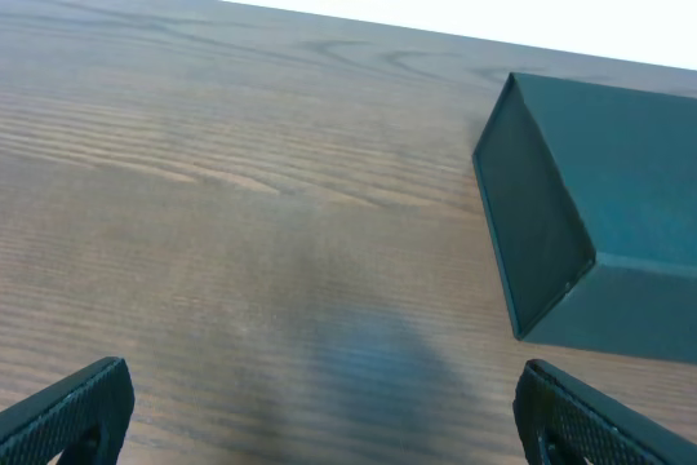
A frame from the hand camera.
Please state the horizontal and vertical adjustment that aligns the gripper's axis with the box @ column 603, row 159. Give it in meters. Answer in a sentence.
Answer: Before approaching the box, the arm must first move 0.167 m to the right and 0.004 m up.
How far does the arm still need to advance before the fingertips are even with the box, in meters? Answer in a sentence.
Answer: Ignoring sideways offset, the box is ahead of the fingertips along the gripper's axis by 0.168 m.
